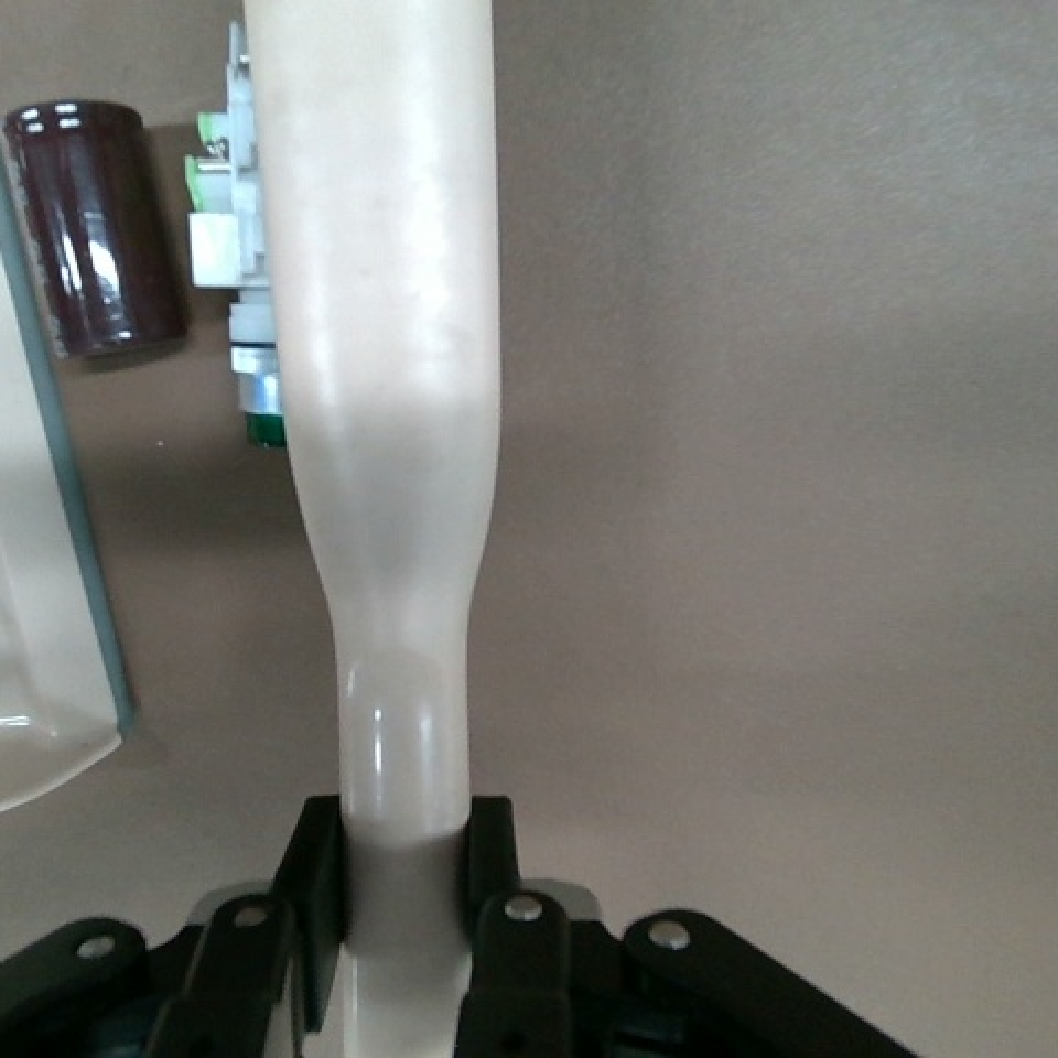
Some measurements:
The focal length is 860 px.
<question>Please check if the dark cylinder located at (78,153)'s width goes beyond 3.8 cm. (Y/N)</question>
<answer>N</answer>
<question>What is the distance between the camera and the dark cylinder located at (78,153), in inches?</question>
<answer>6.9 in</answer>
